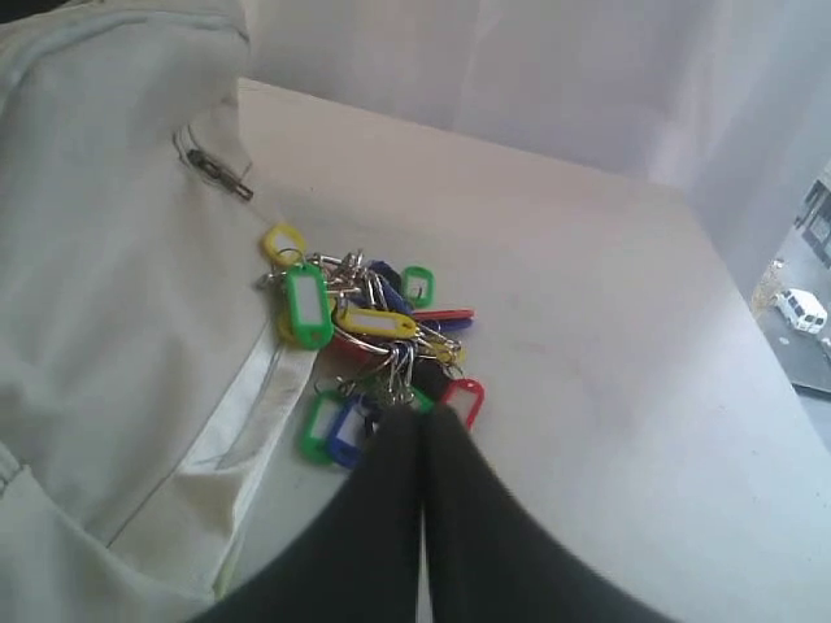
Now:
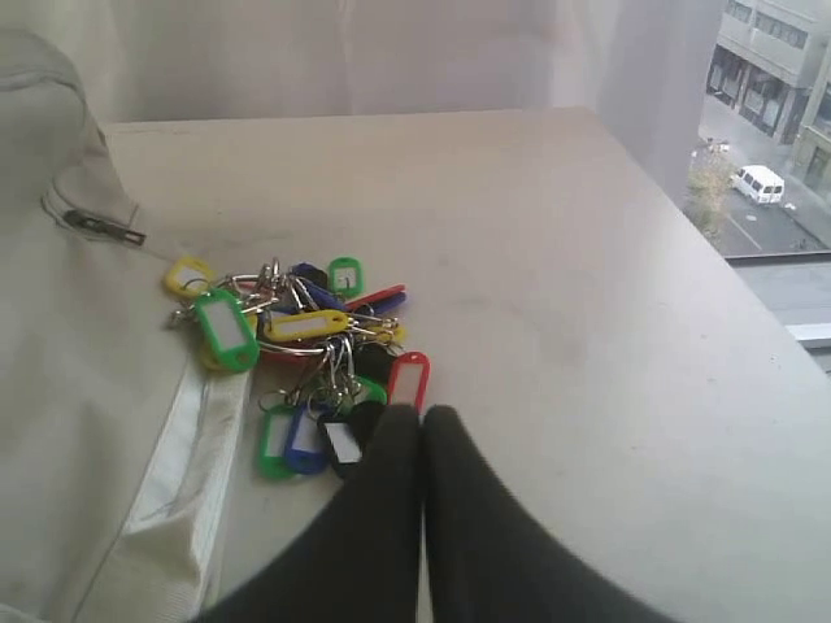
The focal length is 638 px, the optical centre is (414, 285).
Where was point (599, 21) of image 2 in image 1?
[720, 112]
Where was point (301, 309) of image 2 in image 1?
[373, 305]
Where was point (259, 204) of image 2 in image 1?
[350, 191]
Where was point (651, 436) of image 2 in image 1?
[684, 536]
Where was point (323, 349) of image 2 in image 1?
[388, 351]
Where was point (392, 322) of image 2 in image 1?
[455, 344]
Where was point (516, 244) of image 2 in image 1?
[588, 304]
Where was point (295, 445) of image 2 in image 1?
[339, 435]
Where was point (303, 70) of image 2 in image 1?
[421, 76]
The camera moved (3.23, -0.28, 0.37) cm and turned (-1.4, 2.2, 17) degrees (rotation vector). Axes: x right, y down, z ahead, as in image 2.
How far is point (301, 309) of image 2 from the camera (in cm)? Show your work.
Match in image 1: (373, 305)
Lens distortion: small
With the camera's turn undone = (373, 305) rotated by (1.4, -2.2, -17) degrees = (354, 304)
Parallax in x = 354 − 301 = 53 px
Pixels from centre = 354 − 414 = -60 px
Depth = (focal length × move right − pixels from centre × move ahead) ÷ parallax = (638 × 3.23 − (-60) × 0.37) ÷ 53 = (2060.74 − (-22.2)) ÷ 53 = 2082.94 ÷ 53 = 39.3 cm
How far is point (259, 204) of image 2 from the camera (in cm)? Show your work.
Match in image 1: (350, 191)
Lens distortion: small
With the camera's turn undone = (350, 191) rotated by (1.4, -2.2, -17) degrees = (298, 201)
Parallax in x = 298 − 259 = 39 px
Pixels from centre = 298 − 414 = -116 px
Depth = (focal length × move right − pixels from centre × move ahead) ÷ parallax = (638 × 3.23 − (-116) × 0.37) ÷ 39 = (2060.74 − (-42.92)) ÷ 39 = 2103.66 ÷ 39 = 53.9 cm
